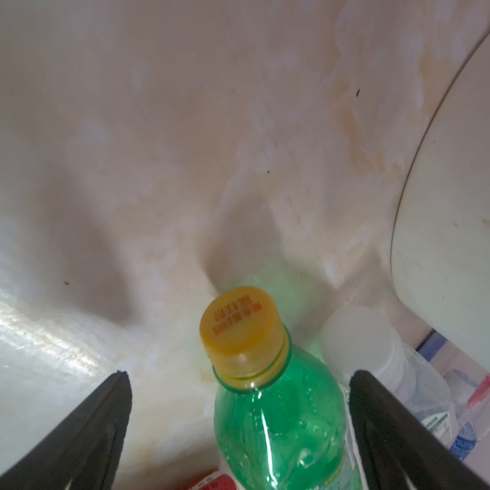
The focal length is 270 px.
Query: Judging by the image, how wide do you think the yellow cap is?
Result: ~2.8 cm
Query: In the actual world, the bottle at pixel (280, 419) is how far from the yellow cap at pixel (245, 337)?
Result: ~3.9 cm
